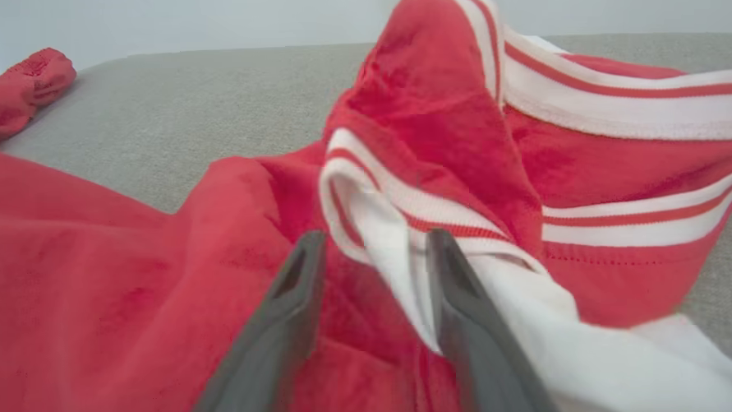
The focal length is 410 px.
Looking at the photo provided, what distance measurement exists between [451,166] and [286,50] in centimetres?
28.3

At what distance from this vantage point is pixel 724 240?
0.13m

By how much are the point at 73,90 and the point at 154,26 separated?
0.33 metres

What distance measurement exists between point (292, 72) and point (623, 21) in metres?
0.37

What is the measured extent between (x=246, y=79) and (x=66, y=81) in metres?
0.23

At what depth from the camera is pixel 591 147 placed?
149 mm

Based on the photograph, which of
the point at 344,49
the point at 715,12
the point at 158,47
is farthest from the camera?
the point at 158,47

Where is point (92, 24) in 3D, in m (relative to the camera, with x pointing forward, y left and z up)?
(0.721, 0.464, 0.308)

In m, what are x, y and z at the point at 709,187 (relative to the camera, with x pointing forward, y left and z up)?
(0.138, -0.125, 0.007)

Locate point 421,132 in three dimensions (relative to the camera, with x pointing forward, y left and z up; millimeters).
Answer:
(124, -17, 22)

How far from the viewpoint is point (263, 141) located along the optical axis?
24.3 centimetres

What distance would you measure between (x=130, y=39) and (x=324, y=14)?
0.37 meters

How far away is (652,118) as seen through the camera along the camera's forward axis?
0.15m

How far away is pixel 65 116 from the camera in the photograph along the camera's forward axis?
356 mm

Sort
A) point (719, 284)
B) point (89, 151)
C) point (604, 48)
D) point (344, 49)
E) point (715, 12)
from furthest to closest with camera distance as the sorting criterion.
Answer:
point (715, 12) → point (344, 49) → point (89, 151) → point (604, 48) → point (719, 284)

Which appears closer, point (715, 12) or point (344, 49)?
point (344, 49)

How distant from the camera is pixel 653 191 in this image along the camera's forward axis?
0.474ft

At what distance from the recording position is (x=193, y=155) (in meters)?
0.25

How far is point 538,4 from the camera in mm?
454

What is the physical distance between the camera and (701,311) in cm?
11.3

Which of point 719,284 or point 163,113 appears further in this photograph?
point 163,113

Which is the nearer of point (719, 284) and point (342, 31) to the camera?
point (719, 284)

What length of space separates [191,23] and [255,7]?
4.94 inches
